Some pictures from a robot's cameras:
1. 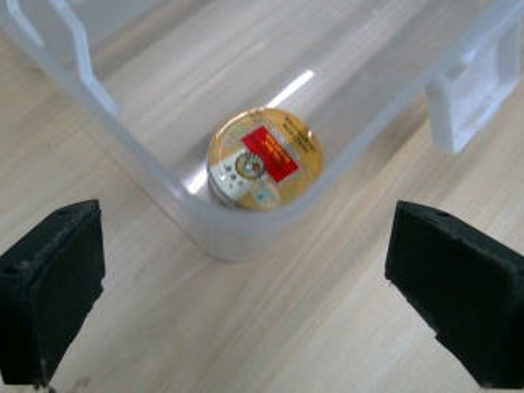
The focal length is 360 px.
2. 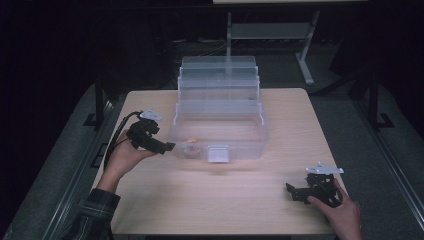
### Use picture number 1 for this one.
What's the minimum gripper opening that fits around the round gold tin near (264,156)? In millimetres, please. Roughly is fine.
The round gold tin near (264,156): about 68 mm.

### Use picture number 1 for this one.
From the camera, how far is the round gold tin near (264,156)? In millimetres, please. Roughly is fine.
Depth: 214 mm.

